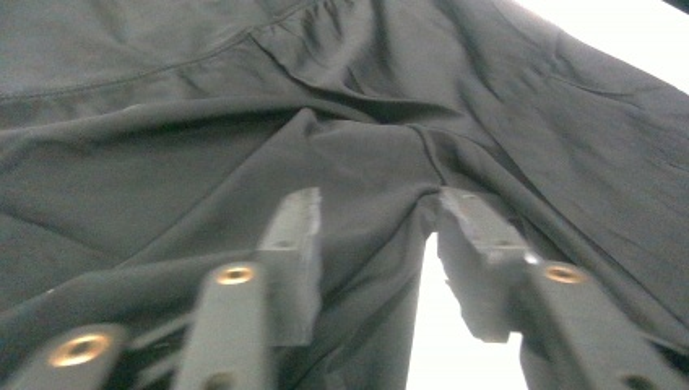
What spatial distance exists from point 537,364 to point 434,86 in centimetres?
18.0

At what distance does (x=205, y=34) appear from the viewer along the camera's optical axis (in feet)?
0.674

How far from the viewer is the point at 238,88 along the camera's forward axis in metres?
0.187

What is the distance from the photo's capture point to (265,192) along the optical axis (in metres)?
0.152

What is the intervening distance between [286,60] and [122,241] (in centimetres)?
12.9

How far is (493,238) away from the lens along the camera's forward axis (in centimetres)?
7.9

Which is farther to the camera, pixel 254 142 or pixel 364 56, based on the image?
pixel 364 56

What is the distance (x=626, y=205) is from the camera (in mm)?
190

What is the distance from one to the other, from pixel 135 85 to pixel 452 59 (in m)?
0.189

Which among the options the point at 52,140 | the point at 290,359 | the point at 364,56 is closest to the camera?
the point at 290,359

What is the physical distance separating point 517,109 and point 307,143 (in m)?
0.136

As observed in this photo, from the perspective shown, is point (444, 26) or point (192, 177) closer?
point (192, 177)

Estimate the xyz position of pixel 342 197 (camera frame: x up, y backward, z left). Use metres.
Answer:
(-0.001, -0.160, 0.001)

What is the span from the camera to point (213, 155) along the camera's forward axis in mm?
163

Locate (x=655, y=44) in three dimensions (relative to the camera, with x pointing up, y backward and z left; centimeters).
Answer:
(12.3, -28.6, -25.4)

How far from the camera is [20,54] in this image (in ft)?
0.574

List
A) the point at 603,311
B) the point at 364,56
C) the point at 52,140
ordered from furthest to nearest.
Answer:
the point at 364,56 → the point at 52,140 → the point at 603,311

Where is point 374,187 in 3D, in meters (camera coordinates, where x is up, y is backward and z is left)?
(0.004, -0.166, -0.014)

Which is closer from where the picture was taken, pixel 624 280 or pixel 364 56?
pixel 624 280

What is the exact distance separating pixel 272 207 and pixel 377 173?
0.176 ft

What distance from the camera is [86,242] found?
5.24 inches

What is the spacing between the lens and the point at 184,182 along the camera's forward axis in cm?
15.3

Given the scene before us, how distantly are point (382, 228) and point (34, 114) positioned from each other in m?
0.164
